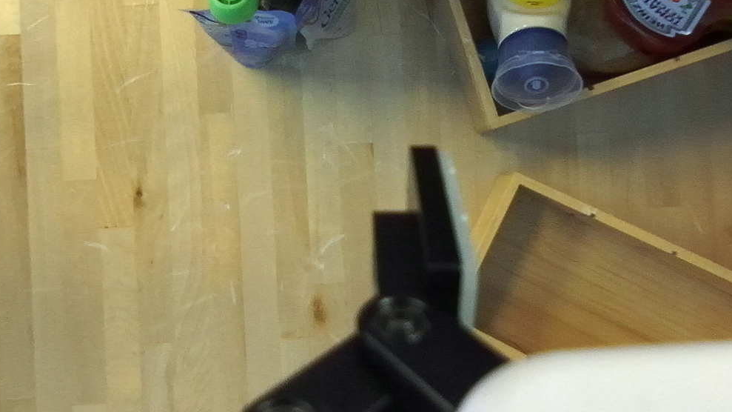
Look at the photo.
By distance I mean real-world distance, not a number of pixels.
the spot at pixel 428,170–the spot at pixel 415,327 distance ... 3.6 cm.
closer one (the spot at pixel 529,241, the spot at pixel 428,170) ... The spot at pixel 428,170.
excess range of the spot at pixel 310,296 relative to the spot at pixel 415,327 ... 53.3 cm.
